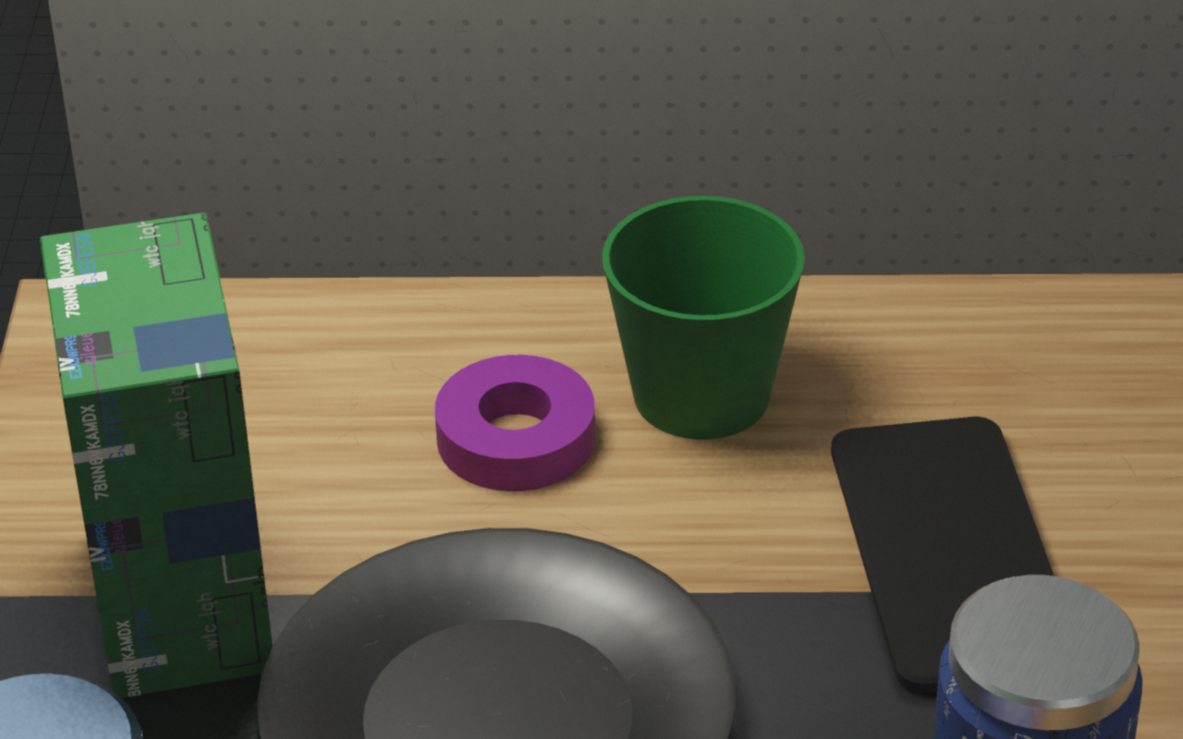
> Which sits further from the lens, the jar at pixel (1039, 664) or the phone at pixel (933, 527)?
phone
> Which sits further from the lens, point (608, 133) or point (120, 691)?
point (608, 133)
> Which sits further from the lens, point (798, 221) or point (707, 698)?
point (798, 221)
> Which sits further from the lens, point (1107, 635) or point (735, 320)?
point (735, 320)
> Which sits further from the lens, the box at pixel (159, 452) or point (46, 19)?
point (46, 19)
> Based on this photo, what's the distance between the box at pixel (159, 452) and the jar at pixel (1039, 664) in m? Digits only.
0.34
